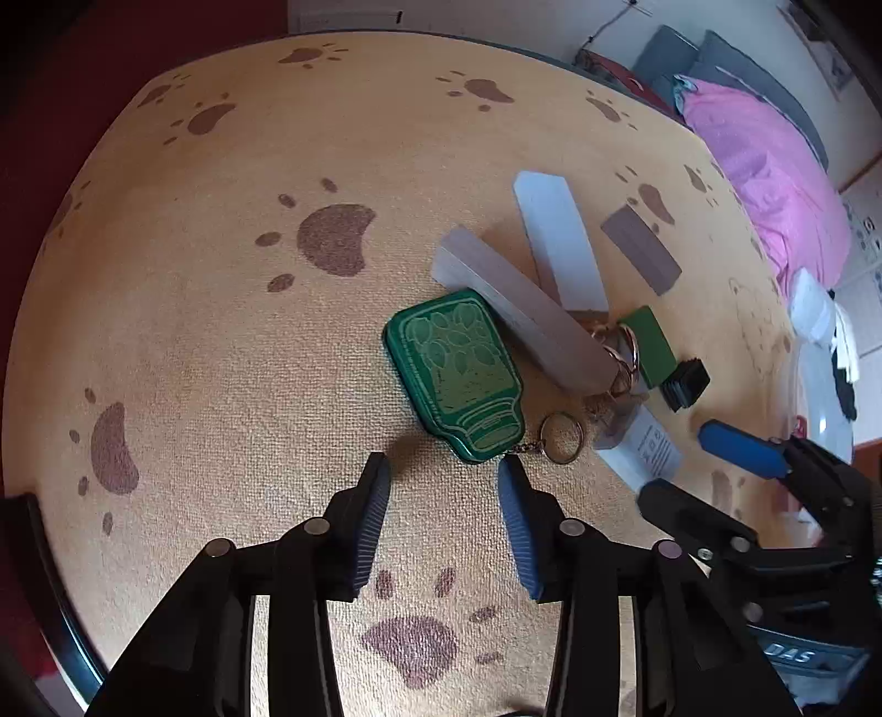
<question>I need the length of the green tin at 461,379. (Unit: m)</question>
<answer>About 0.063 metres</answer>
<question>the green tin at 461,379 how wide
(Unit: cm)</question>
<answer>About 4.2 centimetres</answer>
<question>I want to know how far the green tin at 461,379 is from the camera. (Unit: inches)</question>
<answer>About 4.9 inches</answer>
